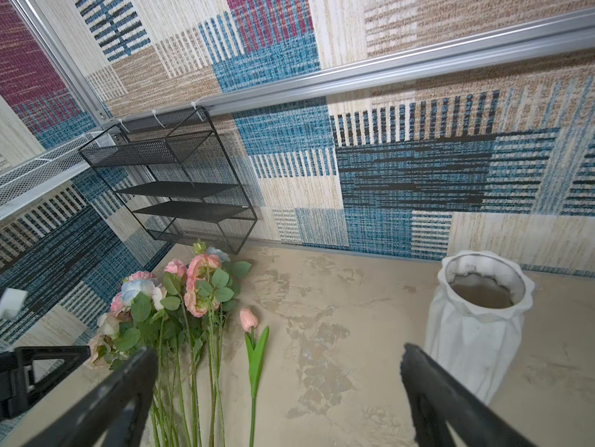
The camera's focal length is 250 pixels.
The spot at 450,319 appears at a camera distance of 260 mm.
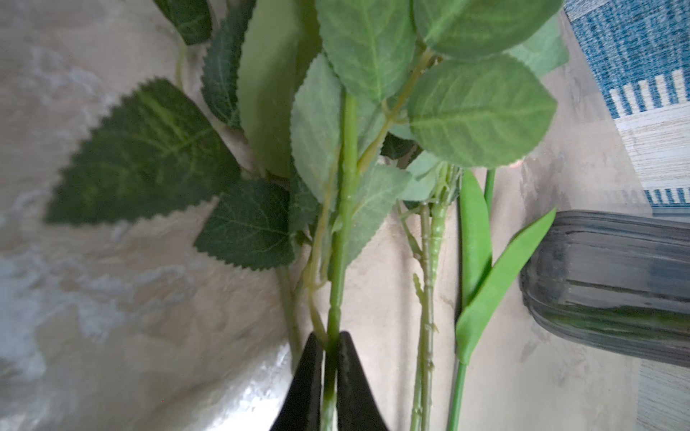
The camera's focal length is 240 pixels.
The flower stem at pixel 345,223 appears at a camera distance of 79 mm.
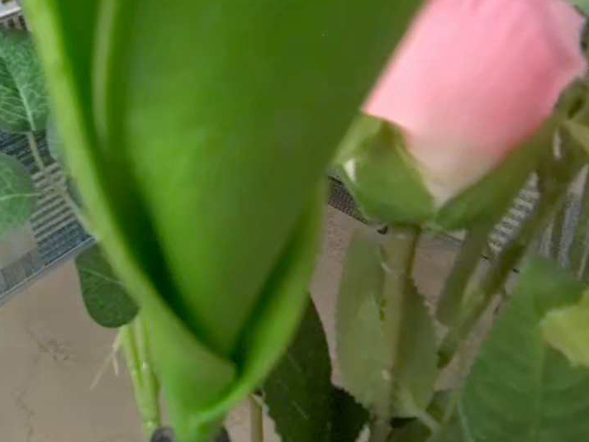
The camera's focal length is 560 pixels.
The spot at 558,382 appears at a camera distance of 137 mm.
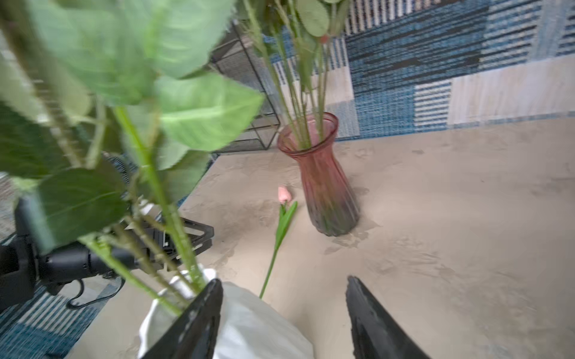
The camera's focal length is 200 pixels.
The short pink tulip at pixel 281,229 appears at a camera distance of 479 mm.
